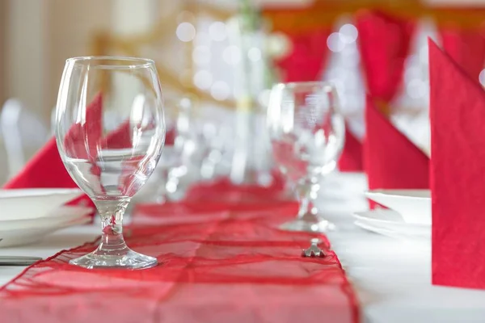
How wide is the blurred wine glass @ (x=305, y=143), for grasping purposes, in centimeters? 7.7 cm.
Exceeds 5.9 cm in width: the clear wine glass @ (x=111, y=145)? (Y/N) Y.
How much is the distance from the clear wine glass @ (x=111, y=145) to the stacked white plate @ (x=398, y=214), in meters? 0.333 m.
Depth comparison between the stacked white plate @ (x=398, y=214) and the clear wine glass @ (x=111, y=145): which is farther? The stacked white plate.
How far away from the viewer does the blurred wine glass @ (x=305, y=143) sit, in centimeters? 123.1 cm.
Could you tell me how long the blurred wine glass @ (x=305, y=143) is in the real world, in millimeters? 159 mm.
